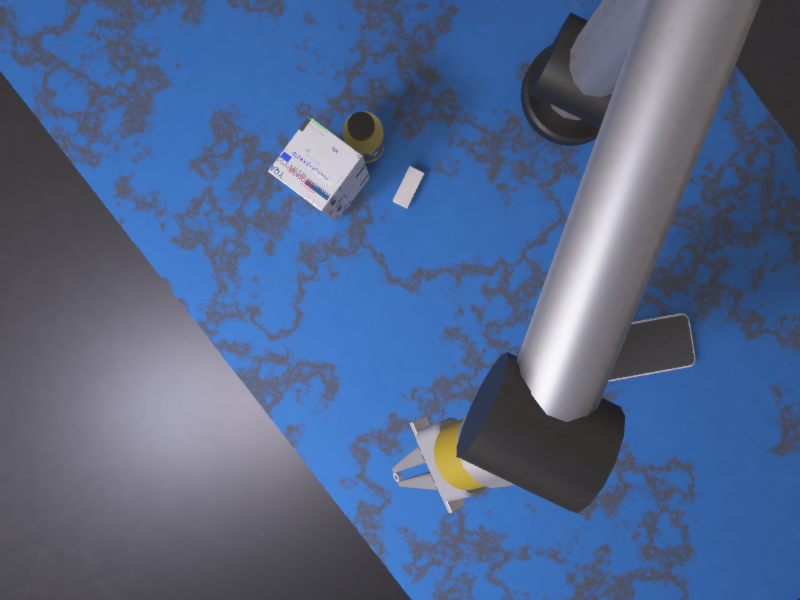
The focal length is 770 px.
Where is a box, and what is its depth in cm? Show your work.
Pixel: (321, 169)
Endpoints: (302, 196), (343, 141)
Span in pixels = √((343 − 302)² + (196 − 141)²) = 69 px
Real span ≈ 7.0 cm
Distance = focal length × real span / span in pixels = 770 × 7.0 / 69 = 78.1 cm
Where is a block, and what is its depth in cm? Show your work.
Pixel: (408, 187)
Endpoints: (399, 204), (416, 170)
Span in pixels = √((416 − 399)² + (204 − 170)²) = 38 px
Real span ≈ 4.7 cm
Distance = focal length × real span / span in pixels = 770 × 4.7 / 38 = 95.2 cm
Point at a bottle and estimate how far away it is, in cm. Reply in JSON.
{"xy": [364, 135], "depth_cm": 83.9}
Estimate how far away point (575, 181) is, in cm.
96.9
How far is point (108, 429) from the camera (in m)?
1.727
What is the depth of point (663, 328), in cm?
96.8
